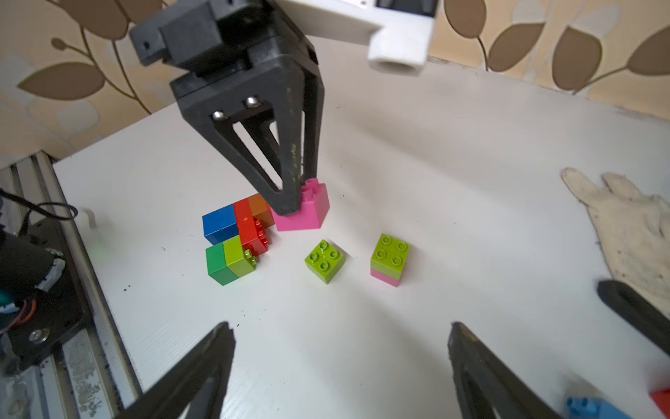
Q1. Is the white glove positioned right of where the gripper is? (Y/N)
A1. Y.

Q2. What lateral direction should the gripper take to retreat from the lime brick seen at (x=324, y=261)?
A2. Right.

